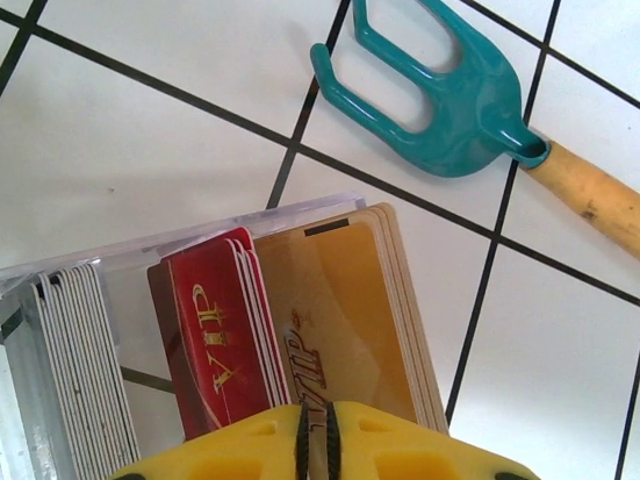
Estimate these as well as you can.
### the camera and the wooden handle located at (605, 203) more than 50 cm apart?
No

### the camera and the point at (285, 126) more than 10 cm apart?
Yes

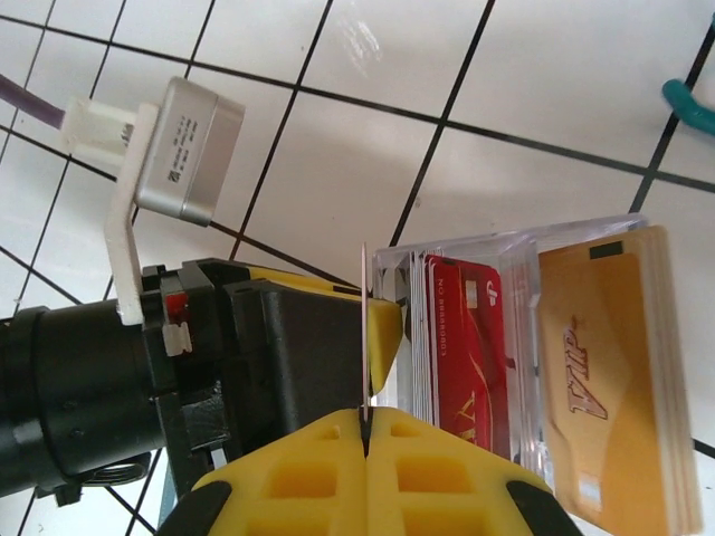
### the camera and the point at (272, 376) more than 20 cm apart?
No

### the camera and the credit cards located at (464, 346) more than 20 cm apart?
No

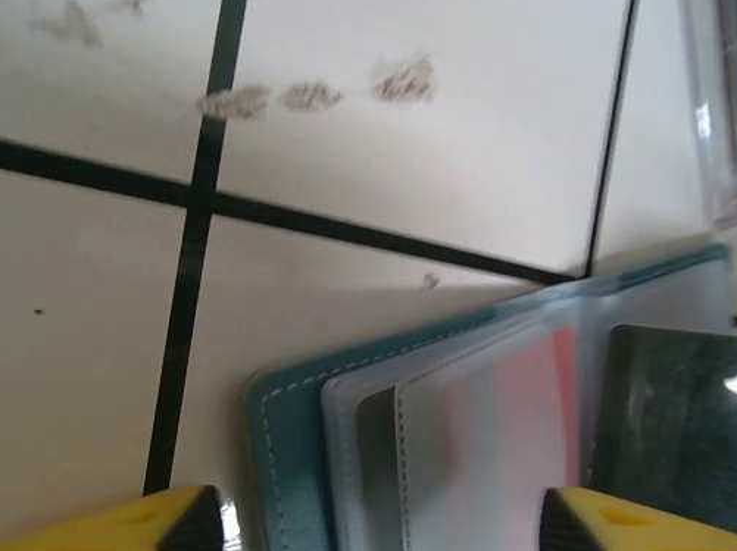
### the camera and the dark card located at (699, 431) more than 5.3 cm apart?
Yes

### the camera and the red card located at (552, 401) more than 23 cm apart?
No

